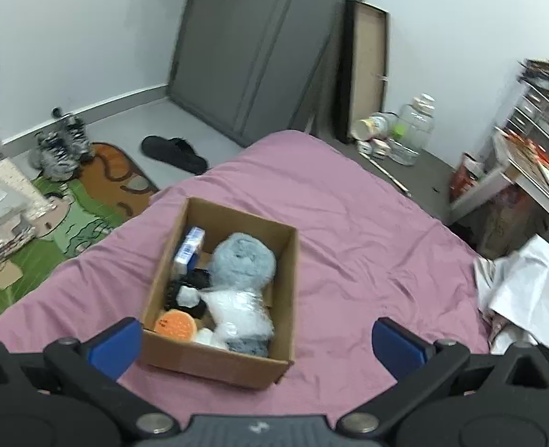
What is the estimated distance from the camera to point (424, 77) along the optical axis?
108.8 cm

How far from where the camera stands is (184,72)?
1.612 m

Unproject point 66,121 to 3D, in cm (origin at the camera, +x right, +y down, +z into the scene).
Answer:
(-78.5, -39.6, 112.8)

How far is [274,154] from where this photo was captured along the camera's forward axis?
0.746 meters

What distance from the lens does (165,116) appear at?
5.218 ft

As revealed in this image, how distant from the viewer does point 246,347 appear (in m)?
0.385

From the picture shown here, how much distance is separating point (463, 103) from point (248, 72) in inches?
35.20

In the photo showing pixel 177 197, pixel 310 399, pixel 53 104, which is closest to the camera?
pixel 310 399

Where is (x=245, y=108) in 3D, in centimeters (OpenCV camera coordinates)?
(-12.8, -51.9, 153.3)

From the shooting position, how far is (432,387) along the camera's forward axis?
68 millimetres

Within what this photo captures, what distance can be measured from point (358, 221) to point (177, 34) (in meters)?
1.383

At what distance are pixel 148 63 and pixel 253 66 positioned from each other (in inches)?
20.20

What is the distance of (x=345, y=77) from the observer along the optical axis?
0.895 m

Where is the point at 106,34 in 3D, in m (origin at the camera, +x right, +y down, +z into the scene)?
(-0.671, -0.778, 1.160)

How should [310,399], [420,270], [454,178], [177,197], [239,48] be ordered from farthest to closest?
[239,48]
[454,178]
[420,270]
[177,197]
[310,399]

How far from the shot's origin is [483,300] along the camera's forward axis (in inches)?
24.73

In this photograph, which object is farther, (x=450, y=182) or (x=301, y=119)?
(x=301, y=119)

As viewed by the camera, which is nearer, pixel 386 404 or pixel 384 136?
pixel 386 404

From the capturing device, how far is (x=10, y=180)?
3.172 feet

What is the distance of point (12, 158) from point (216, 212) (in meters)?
1.141

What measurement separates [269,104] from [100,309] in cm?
126.1

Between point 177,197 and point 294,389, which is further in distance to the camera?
point 177,197

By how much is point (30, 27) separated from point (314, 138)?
1053 mm
